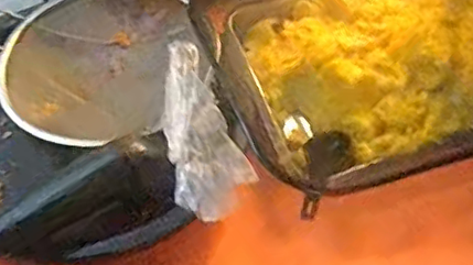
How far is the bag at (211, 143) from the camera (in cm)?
64.3
